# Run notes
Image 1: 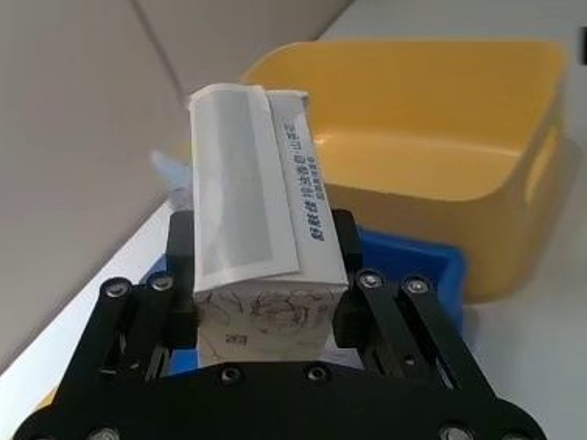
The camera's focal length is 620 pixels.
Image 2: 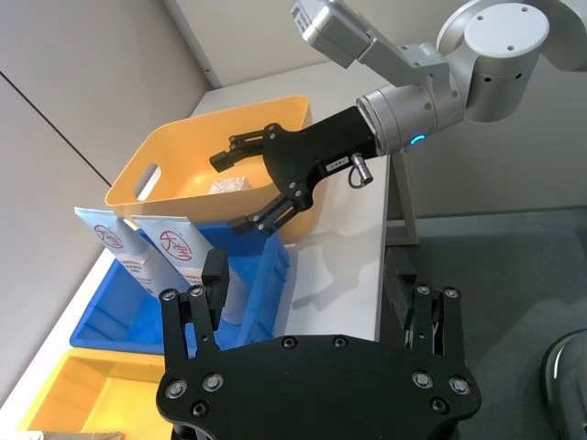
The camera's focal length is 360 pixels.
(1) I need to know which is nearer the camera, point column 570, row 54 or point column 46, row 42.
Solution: When point column 570, row 54 and point column 46, row 42 are compared by distance to the camera, the closer is point column 570, row 54.
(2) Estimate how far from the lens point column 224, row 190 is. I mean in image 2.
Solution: Seen from the camera, point column 224, row 190 lies at a depth of 59.9 cm.
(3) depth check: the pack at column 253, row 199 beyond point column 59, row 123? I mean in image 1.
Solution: No.
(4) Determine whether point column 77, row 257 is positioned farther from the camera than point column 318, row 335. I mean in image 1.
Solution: Yes.
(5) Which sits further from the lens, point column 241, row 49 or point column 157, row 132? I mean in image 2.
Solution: Of point column 157, row 132 and point column 241, row 49, the more distant from the viewpoint is point column 241, row 49.
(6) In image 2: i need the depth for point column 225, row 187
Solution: In camera coordinates, point column 225, row 187 has a depth of 59.8 cm.
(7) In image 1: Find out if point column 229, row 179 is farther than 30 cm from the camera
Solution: No.
